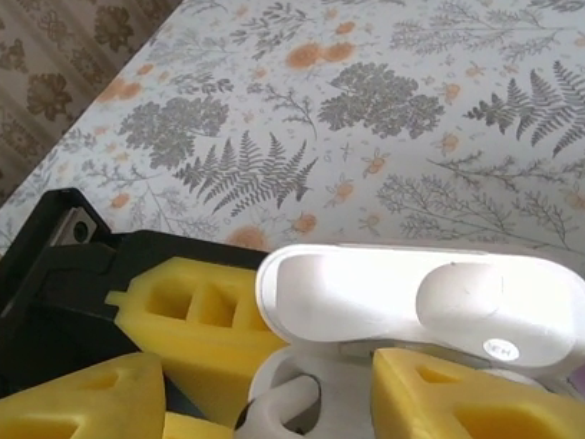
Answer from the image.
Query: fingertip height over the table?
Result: Around 279 mm
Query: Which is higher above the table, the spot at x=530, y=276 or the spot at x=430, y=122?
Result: The spot at x=530, y=276
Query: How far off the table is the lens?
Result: Around 365 mm
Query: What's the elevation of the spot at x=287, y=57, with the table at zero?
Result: Around 0 mm
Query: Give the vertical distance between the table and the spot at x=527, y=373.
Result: Around 258 mm
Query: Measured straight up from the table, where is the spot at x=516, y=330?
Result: Around 263 mm
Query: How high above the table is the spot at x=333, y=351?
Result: Around 263 mm
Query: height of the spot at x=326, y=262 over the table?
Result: Around 273 mm
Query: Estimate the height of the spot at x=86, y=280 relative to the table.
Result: Around 266 mm
